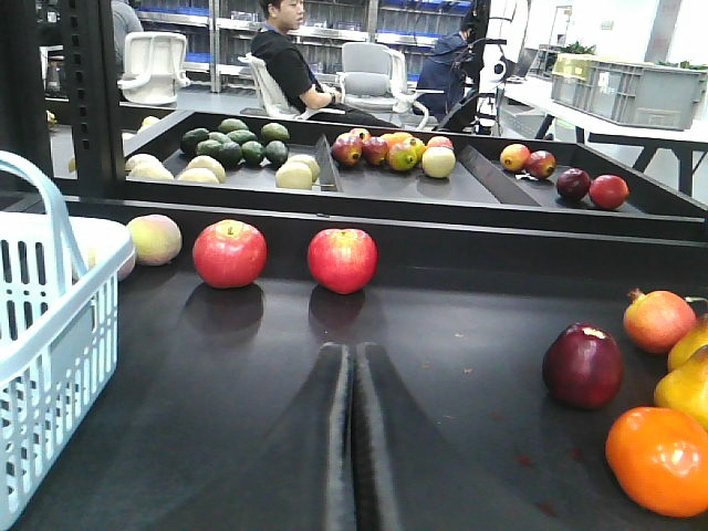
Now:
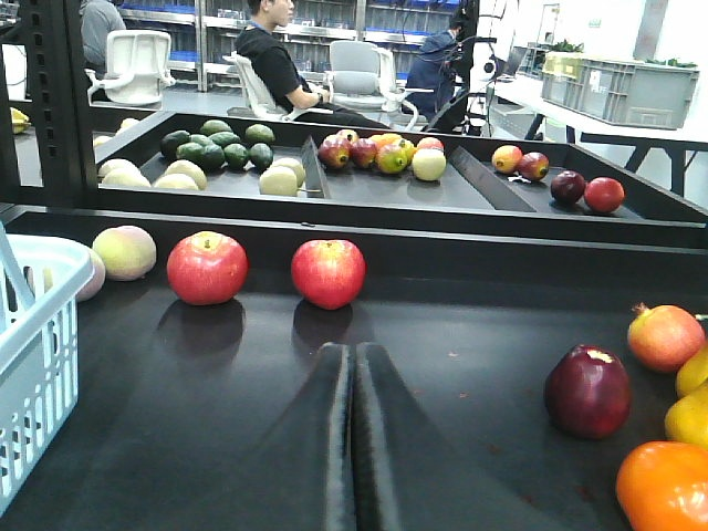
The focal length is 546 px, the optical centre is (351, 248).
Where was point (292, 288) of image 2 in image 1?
[308, 273]
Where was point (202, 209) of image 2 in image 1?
[224, 200]
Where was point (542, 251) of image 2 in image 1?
[545, 242]
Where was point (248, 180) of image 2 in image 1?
[264, 176]
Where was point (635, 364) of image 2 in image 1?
[630, 345]
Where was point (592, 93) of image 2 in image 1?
[601, 94]
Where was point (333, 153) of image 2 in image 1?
[346, 150]
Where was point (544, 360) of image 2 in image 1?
[545, 341]
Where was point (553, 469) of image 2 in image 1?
[549, 434]
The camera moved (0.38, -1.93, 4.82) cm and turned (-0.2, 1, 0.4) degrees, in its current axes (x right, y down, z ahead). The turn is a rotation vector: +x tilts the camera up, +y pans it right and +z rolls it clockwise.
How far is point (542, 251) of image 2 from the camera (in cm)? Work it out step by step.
Same point in image 1: (545, 242)
Lens distortion: small
Without the rotation = (545, 242) rotated by (0.2, -1, -0.4) degrees = (534, 239)
Shift in y = 239 - 251 = -12 px
Pixels from centre = 239 - 248 = -9 px
Depth = (focal length * move down - pixels from centre * move ahead) / shift = (546 * (-1.93) - (-9) * 4.82) / (-12) = (-1053.78 - (-43.38)) / (-12) = -1010.4 / (-12) = 84.2 cm
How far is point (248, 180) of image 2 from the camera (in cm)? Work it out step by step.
Same point in image 1: (264, 176)
Lens distortion: small
Without the rotation = (264, 176) rotated by (0.2, -1, -0.4) degrees = (254, 174)
Shift in x = 254 - 248 = 6 px, too small to triangulate
Estimated depth ~ 125.0 cm
